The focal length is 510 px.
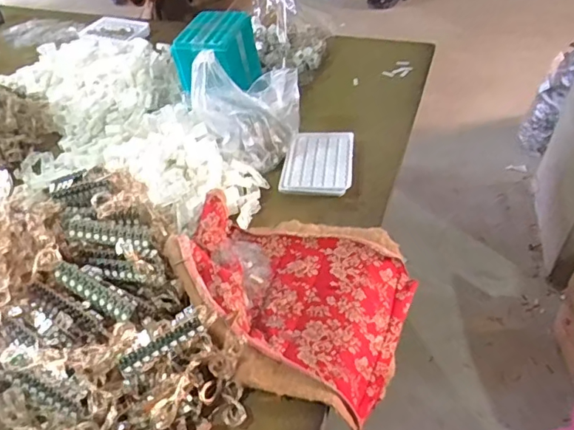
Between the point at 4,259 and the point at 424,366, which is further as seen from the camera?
the point at 424,366

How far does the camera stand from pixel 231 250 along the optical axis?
61.5 cm

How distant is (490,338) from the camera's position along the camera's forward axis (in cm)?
131.4

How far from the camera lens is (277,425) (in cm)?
48.9

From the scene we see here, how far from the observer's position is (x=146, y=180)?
2.251 ft

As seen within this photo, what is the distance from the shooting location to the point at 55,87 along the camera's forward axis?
3.149 ft

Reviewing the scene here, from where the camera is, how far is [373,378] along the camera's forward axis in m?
0.549

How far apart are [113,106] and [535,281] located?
1227 mm

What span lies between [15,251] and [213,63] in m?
0.318

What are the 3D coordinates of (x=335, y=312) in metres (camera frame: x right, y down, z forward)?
(0.054, 0.110, 0.569)

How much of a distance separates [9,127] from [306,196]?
19.00 inches

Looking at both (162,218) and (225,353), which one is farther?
(162,218)

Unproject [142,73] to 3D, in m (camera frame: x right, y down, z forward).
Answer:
(-0.260, -0.255, 0.916)

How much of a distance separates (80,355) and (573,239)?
51.00 inches

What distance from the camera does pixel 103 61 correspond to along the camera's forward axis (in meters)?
0.967

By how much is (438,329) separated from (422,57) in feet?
2.302

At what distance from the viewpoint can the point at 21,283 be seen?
531mm

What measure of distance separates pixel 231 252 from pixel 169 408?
0.198m

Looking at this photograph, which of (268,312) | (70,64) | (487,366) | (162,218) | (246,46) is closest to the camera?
(268,312)

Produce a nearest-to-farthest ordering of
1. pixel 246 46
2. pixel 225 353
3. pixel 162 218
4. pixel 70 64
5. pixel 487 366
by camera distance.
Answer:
pixel 225 353 < pixel 162 218 < pixel 246 46 < pixel 70 64 < pixel 487 366

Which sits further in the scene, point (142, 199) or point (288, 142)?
point (288, 142)

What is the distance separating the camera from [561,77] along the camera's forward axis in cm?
182.4

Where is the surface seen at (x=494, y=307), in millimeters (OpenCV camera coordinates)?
(567, 253, 1390)
